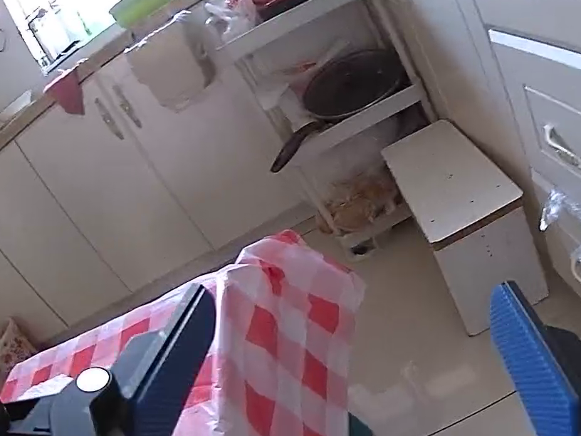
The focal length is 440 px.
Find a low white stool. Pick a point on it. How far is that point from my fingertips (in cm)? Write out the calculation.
Where the fingertips would meet: pixel (356, 300), depth ~ 12.9 cm
Low white stool: pixel (466, 204), depth ~ 69.7 cm
Forward = object depth - fingertip depth = 69.7 - 12.9 = 56.8 cm
Right of the fingertips ~ 18.2 cm
Down from the fingertips ~ 0.4 cm
Distance = sqrt(forward**2 + right**2 + down**2) = sqrt(56.8**2 + 18.2**2 + 0.4**2) = 59.6 cm
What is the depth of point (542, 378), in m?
0.079
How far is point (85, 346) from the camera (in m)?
0.511
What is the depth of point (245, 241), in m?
1.335
